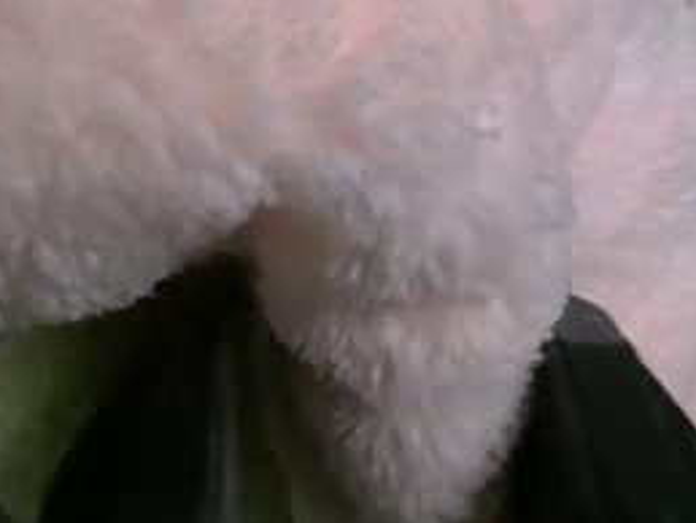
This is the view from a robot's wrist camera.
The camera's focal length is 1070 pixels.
Q1. I need the actual distance from the spot at [400, 386] to the spot at [381, 6], not the on-screen one.
A1. 3.2 cm

Q2. Is the spot at [430, 238] more distant from the camera than 20 cm?
A2. nope

Q3. What's the range from the camera to the spot at [400, 386]?
A3. 9.2 cm

Q4. How much distance separates the camera from the spot at [9, 106]?
A4. 8.3 cm

Q5. What is the depth value of the spot at [381, 6]?
A5. 9.0 cm

Q6. Please tell me the depth of the spot at [36, 93] as seen from the camera.
A6. 8.3 cm

Q7. Please report the distance between the lens and the spot at [246, 98].
A7. 8.6 cm

Q8. Estimate how far from the lens the spot at [681, 446] is.
A8. 8.7 cm

